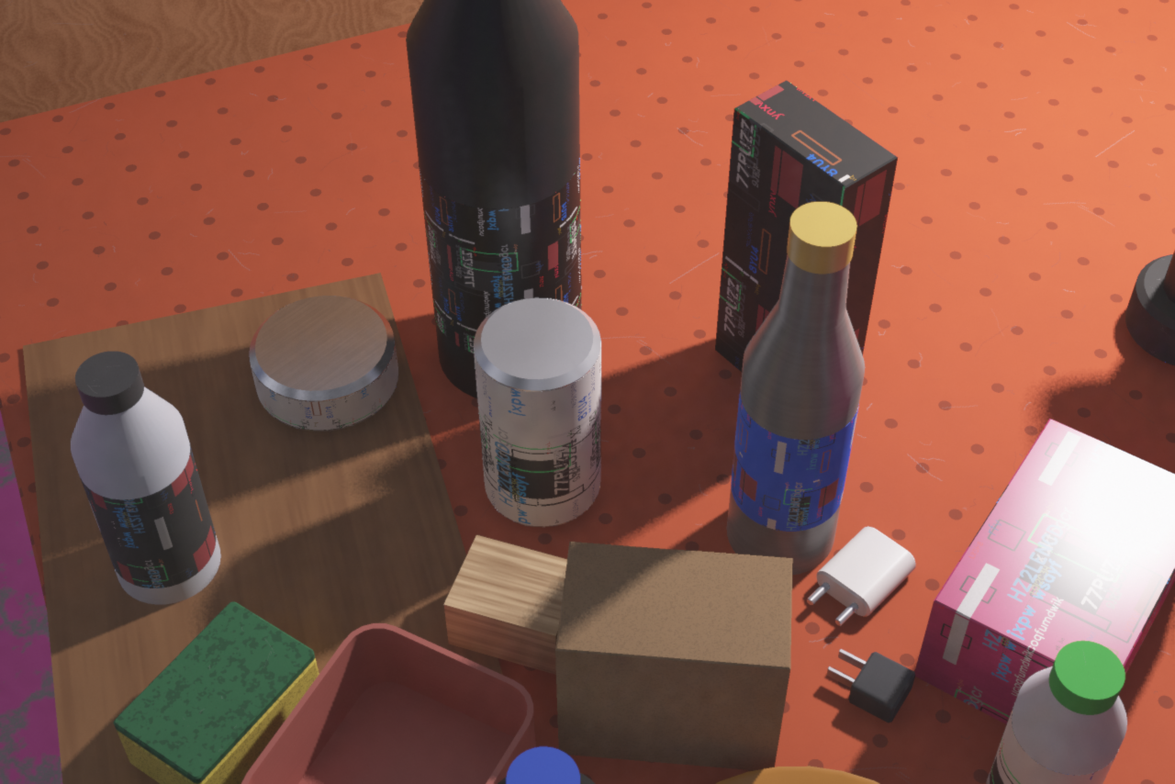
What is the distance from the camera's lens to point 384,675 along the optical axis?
839mm

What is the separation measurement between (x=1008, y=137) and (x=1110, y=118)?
7.8 cm

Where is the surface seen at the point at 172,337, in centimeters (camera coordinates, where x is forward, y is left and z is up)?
(101.2, 25.6, 3.4)

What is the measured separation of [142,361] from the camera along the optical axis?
99.9 cm

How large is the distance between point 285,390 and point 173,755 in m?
0.24

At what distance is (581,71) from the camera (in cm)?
119.2

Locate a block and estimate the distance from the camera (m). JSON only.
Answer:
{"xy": [508, 603], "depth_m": 0.836}

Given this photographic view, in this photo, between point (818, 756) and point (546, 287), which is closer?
point (818, 756)

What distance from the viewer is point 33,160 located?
1.13 metres

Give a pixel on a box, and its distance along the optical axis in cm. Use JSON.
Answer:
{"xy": [1054, 570], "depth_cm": 81.2}

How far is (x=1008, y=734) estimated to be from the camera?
2.486 feet

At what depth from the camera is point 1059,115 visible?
3.795 feet

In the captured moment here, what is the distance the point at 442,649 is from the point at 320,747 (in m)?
0.08

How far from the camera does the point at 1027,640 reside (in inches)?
30.89

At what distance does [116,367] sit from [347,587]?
182mm

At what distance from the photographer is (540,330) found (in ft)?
2.79

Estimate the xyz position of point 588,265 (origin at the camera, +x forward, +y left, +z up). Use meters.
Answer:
(1.057, -0.001, 0.081)

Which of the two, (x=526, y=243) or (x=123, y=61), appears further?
(x=123, y=61)

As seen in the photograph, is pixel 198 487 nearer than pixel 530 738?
No
